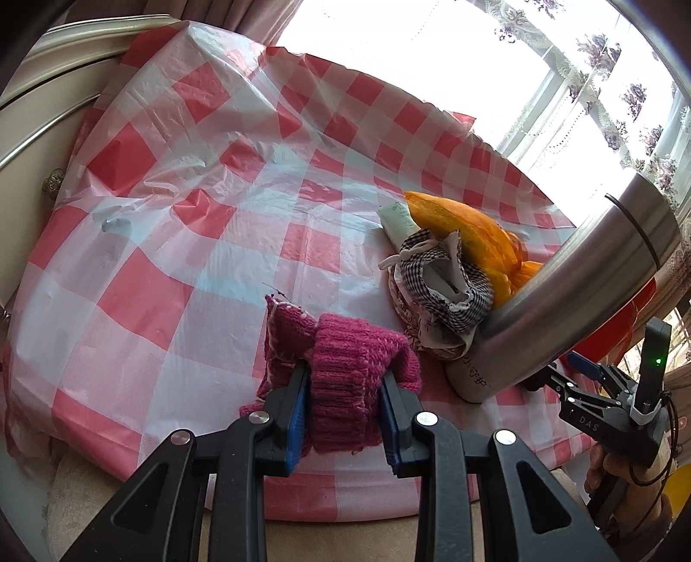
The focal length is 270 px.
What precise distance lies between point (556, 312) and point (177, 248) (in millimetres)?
271

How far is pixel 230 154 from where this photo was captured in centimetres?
26.0

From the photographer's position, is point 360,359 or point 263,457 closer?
point 263,457

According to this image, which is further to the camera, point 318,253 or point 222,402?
point 318,253

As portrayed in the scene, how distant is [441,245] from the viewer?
19.8 cm

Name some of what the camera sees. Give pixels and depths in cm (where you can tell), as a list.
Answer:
- checked tablecloth (172, 259): 17.0 cm
- cabinet (26, 129)
- white tube (399, 225): 27.4 cm
- black-and-white checked cloth (449, 276): 17.8 cm

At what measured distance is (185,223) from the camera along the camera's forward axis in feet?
0.63

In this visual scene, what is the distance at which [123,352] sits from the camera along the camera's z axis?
0.11 metres

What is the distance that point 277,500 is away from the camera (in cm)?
10.8

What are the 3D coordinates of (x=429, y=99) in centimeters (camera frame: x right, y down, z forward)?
(20.0, -45.2, 45.7)

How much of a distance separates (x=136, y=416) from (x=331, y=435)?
10.7cm

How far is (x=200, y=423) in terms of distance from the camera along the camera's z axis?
0.397 feet

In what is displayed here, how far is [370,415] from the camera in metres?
0.09

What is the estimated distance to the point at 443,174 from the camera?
1.680 feet

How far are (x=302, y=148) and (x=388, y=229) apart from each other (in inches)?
8.20

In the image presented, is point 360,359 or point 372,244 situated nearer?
point 360,359

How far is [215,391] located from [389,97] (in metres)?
0.55

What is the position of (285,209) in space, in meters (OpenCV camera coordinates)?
(-0.059, -0.094, 0.270)
